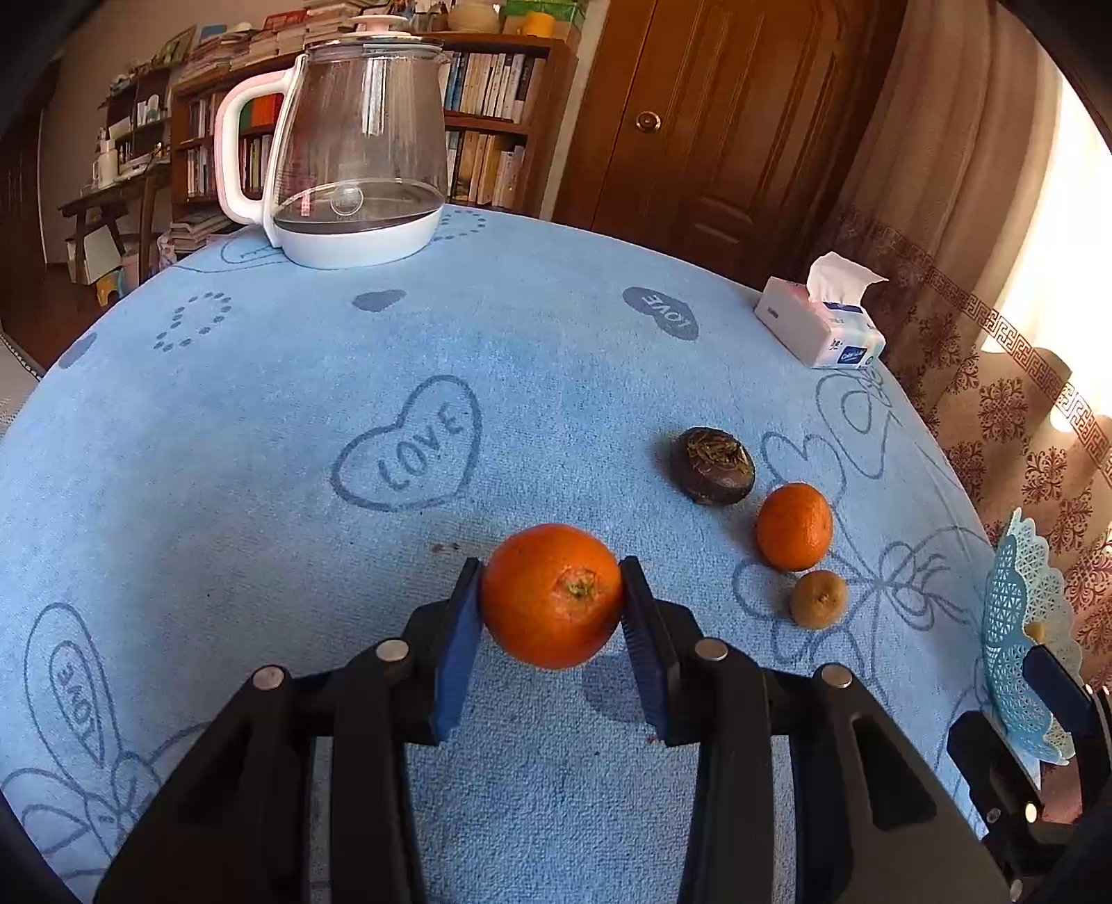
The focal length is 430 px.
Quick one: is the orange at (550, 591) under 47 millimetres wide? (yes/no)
Yes
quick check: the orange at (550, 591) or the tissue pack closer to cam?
orange
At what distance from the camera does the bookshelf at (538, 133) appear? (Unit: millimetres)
882
